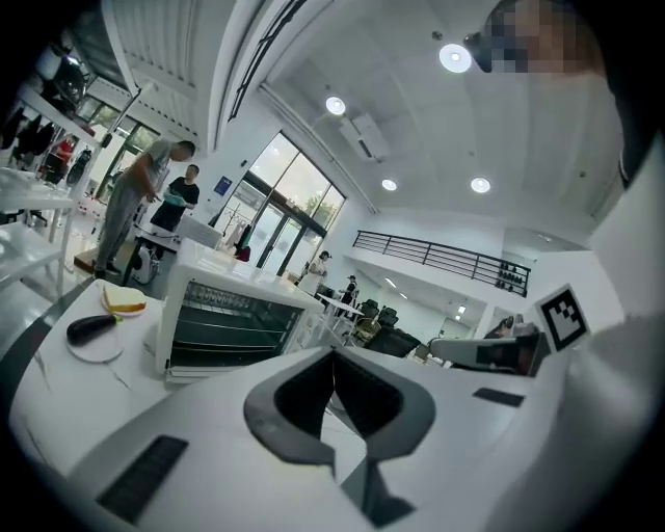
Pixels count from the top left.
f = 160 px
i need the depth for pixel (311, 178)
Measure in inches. Its depth is about 190 inches.
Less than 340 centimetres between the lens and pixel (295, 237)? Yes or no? no
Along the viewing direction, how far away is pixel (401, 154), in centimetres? The camera is 369 centimetres from pixel (401, 154).
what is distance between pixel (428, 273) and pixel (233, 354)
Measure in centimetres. About 499 centimetres apart.
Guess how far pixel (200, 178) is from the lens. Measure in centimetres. Looks like 272 centimetres.
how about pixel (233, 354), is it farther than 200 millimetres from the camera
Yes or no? yes
